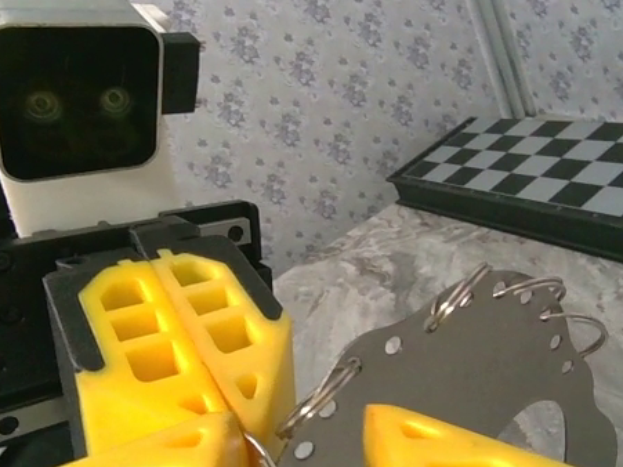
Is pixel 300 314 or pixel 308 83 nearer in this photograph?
pixel 300 314

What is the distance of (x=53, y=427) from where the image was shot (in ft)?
0.547

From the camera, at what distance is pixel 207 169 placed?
743mm

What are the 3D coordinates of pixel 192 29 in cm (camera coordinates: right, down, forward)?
(-15.3, -26.2, 68.6)

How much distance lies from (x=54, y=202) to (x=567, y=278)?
0.484m

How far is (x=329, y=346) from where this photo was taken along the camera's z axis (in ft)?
1.940

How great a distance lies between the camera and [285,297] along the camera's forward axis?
0.715 m

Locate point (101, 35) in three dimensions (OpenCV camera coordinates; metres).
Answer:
(-0.053, -0.050, 0.133)

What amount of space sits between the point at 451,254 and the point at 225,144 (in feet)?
1.102

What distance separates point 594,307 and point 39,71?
477mm

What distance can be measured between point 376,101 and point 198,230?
0.689 meters

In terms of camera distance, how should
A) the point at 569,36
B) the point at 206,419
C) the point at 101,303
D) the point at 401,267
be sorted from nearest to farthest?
the point at 206,419 < the point at 101,303 < the point at 401,267 < the point at 569,36

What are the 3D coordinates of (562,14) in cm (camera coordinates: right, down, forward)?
(33.5, -29.2, 72.2)

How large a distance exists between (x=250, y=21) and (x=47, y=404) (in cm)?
64.2

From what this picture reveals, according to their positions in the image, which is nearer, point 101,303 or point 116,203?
point 101,303

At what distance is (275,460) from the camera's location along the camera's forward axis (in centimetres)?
10.9

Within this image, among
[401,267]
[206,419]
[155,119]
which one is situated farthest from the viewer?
[401,267]

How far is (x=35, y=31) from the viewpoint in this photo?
4.92 inches

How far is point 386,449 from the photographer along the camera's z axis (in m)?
0.076

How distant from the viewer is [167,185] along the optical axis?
0.172 metres

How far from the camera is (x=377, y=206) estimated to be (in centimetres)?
85.6

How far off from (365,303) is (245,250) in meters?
0.447
